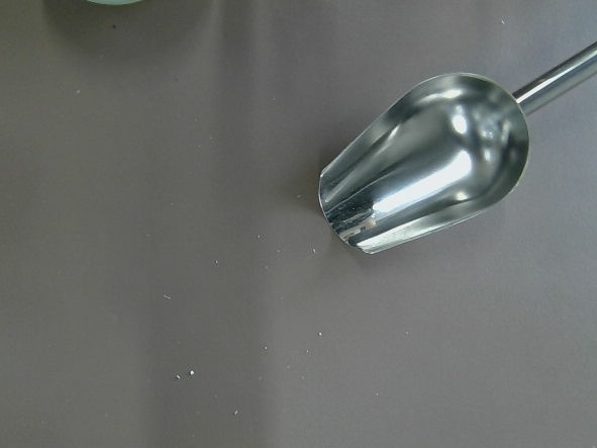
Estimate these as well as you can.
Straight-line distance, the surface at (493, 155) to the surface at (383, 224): 8.8 centimeters.
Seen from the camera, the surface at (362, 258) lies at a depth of 35.5 centimeters.
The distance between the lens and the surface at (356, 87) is 35.9 centimeters.
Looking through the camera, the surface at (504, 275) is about 35.2 centimeters away.
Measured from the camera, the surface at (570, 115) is 35.4 centimeters away.
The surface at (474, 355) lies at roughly 35.1 centimeters from the camera.
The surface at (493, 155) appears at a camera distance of 32.4 centimeters.
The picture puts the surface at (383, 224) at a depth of 33.8 centimeters.
